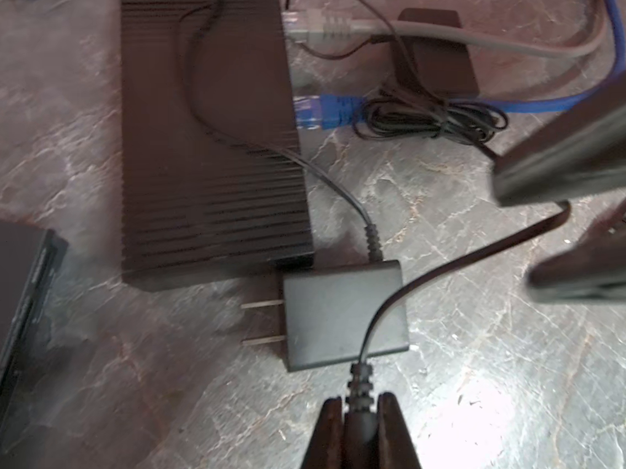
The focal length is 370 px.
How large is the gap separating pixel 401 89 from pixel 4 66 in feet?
0.575

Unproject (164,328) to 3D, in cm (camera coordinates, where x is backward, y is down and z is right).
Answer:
(-16.1, 3.4, -5.8)

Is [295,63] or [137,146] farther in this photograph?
[295,63]

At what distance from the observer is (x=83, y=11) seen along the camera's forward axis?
18.4 cm

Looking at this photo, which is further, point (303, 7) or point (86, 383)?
point (303, 7)

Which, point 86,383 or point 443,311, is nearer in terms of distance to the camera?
point 86,383

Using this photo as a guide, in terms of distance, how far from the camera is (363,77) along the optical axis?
0.202 meters

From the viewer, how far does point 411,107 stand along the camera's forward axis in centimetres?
16.5

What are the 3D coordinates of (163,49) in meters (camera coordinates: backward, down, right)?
(-0.157, -0.072, -0.060)

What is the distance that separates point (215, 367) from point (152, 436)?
29mm

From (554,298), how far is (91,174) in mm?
176

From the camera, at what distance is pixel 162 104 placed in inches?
5.96

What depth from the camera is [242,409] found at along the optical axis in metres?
0.159

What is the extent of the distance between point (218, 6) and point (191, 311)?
0.123 metres

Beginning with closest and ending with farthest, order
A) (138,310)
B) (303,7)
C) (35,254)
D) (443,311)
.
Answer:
1. (35,254)
2. (138,310)
3. (443,311)
4. (303,7)

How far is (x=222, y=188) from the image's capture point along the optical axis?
0.146 metres

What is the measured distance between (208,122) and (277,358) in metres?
0.095

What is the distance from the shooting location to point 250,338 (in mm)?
165

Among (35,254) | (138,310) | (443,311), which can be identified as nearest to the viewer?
(35,254)

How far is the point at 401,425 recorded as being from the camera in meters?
0.083

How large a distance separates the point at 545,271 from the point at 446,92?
138 mm

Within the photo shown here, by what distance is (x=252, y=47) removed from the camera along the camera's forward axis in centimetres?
16.0

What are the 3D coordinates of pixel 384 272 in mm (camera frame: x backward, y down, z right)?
(-150, 14, 30)
